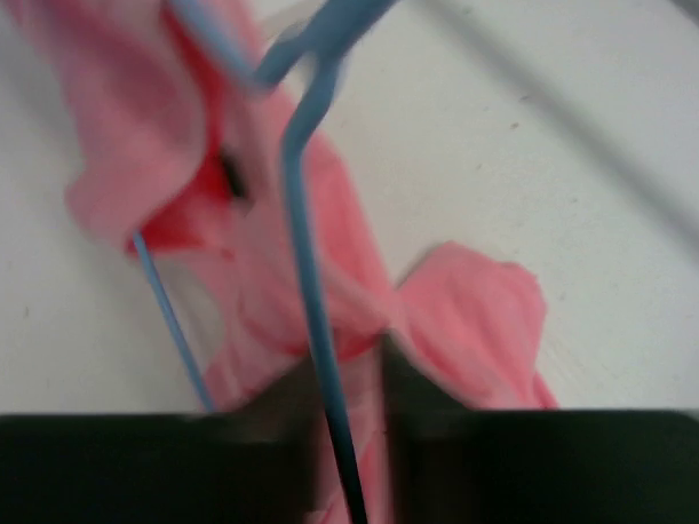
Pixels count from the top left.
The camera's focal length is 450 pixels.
- Tell me whether point (517, 214) is closer to the camera than point (423, 282). Reply YES or NO.
- NO
- So how far away from us is point (370, 52) in this picture? (in centimeters)
- Its depth is about 34.1 cm.
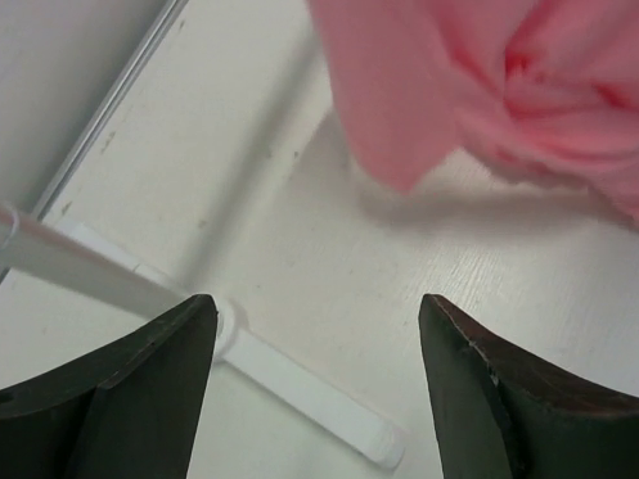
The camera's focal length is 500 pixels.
- Tell me whether point (496, 80) is closer to the camera than point (125, 252). Reply YES or NO.
- YES
- So how far away from us is point (331, 186) in this picture? (in centimeters)
- Its depth is about 45.8 cm.
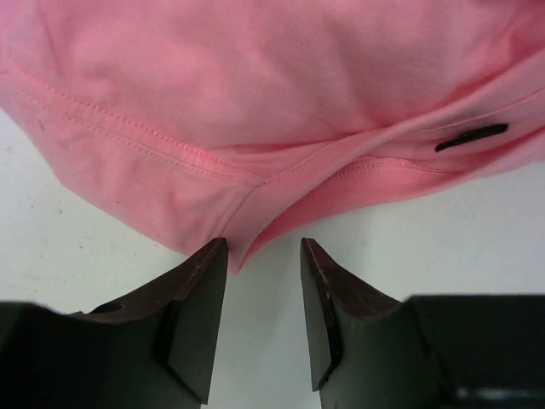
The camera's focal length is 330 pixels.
- Tell me whether point (364, 144) is closer to the camera than point (503, 273). Reply YES or NO.
- YES
- So how far away from us is point (17, 57) in this picture? (in centimeters)
- Its depth is about 12.0 cm.
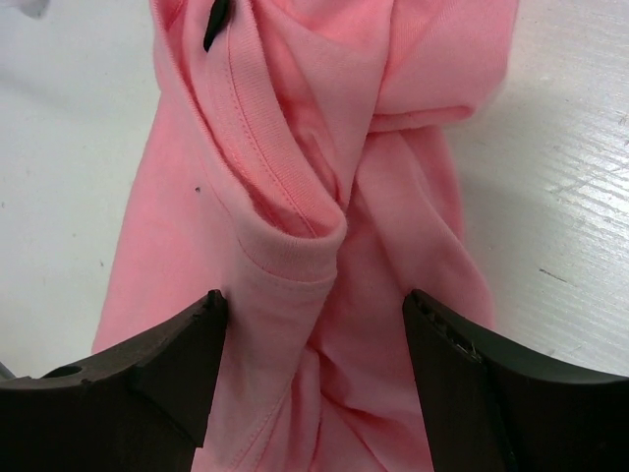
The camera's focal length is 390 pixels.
- Tell me whether point (162, 333) is closer to the camera than point (193, 112). Reply YES or NO.
- YES
- So how far away from us is point (275, 311) in this picture? (in centimeters)
- Its depth is about 12.6 cm.
